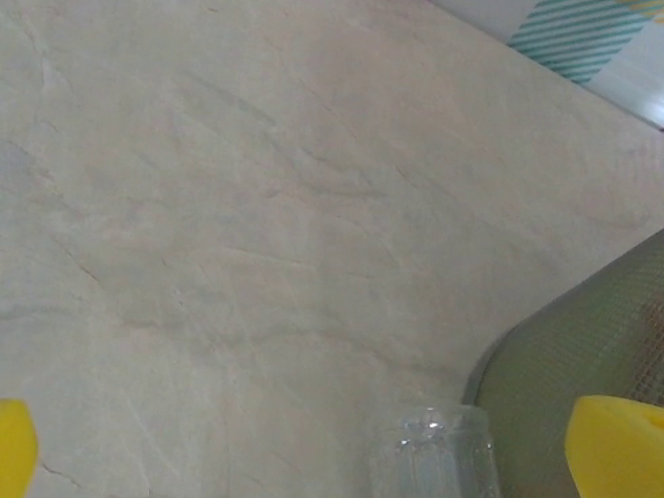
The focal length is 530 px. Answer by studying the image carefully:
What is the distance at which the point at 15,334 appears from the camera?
0.28 metres

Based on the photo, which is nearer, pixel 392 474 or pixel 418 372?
pixel 392 474

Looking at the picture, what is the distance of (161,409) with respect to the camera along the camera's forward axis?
283mm

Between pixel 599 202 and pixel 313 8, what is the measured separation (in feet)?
0.97

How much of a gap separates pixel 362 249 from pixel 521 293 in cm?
12.1

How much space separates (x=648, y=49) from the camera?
1.584ft

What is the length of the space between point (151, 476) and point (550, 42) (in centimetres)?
49.3

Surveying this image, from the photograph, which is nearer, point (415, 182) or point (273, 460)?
point (273, 460)

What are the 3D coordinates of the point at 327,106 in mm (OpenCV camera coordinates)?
(-4, -111, 412)

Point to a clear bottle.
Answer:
(437, 485)

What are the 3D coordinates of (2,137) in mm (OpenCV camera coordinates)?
(-209, -70, 318)

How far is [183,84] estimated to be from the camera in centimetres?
37.9

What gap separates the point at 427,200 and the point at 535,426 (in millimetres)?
186

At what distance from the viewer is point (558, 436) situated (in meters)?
0.25

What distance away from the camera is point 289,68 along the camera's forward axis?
16.41 inches

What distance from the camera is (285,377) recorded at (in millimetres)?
311

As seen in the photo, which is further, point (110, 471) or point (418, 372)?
point (418, 372)

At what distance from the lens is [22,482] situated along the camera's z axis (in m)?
0.09
